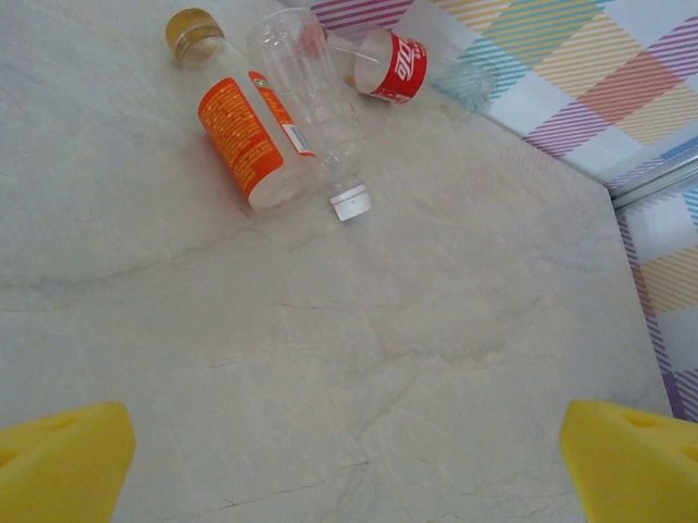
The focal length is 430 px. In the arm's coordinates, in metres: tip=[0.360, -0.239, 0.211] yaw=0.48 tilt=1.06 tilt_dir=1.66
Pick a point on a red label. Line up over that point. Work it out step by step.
Red label: at (404, 81)
Where the gripper would land: (154, 462)
Offset right in the picture ~ 0.157 m
Offset up in the picture ~ 0.340 m
Picture right, in the arm's axes = (cos(yaw), sin(yaw)) = (cos(0.48), sin(0.48)) = (0.887, 0.462)
Picture up, in the arm's axes = (-sin(yaw), cos(yaw)) = (-0.462, 0.887)
Move = offset right * picture right + offset up * picture up = 0.157 * (0.887, 0.462) + 0.340 * (-0.462, 0.887) = (-0.018, 0.374) m
Target = tip + move = (0.360, -0.239) + (-0.018, 0.374) = (0.342, 0.135) m
Distance to move = sqrt((-0.018)**2 + 0.374**2) = 0.374 m
Lined up already (within 0.02 m)? 0.374 >= 0.02, so no
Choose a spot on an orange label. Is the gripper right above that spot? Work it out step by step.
Orange label: at (243, 142)
Where the gripper would land: (154, 462)
Offset right in the picture ~ 0.009 m
Offset up in the picture ~ 0.190 m
Picture right, in the arm's axes = (cos(yaw), sin(yaw)) = (cos(0.48), sin(0.48)) = (0.887, 0.462)
Picture up, in the arm's axes = (-sin(yaw), cos(yaw)) = (-0.462, 0.887)
Move = offset right * picture right + offset up * picture up = 0.009 * (0.887, 0.462) + 0.190 * (-0.462, 0.887) = (-0.080, 0.173) m
Target = tip + move = (0.360, -0.239) + (-0.080, 0.173) = (0.280, -0.066) m
Distance to move = sqrt((-0.080)**2 + 0.173**2) = 0.191 m
Lined up (within 0.02 m)? 0.191 >= 0.02, so no
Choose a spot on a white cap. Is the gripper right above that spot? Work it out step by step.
White cap: at (350, 204)
Where the gripper would land: (154, 462)
Offset right in the picture ~ 0.109 m
Offset up in the picture ~ 0.191 m
Picture right, in the arm's axes = (cos(yaw), sin(yaw)) = (cos(0.48), sin(0.48)) = (0.887, 0.462)
Picture up, in the arm's axes = (-sin(yaw), cos(yaw)) = (-0.462, 0.887)
Move = offset right * picture right + offset up * picture up = 0.109 * (0.887, 0.462) + 0.191 * (-0.462, 0.887) = (0.008, 0.220) m
Target = tip + move = (0.360, -0.239) + (0.008, 0.220) = (0.368, -0.019) m
Distance to move = sqrt(0.008**2 + 0.220**2) = 0.220 m
Lined up (within 0.02 m)? 0.220 >= 0.02, so no
